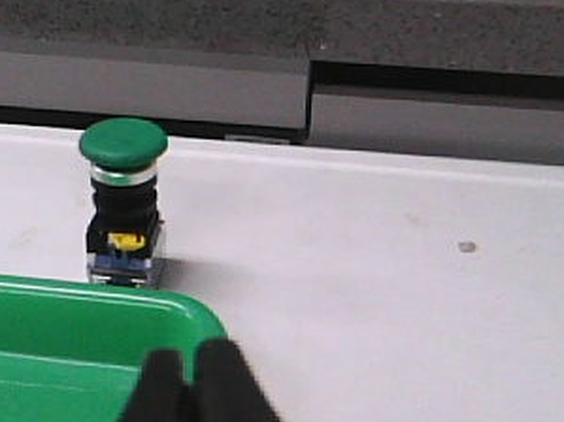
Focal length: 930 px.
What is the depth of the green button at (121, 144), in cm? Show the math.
Real span: about 3.7 cm
Endpoints: (80, 144), (166, 144)
Span in the image = 166 - 80 = 86 px
Distance = focal length * real span / span in the image = 930 * 3.7 / 86 = 40.0 cm
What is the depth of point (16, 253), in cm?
45.7
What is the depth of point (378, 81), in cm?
53.9
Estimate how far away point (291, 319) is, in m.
0.411
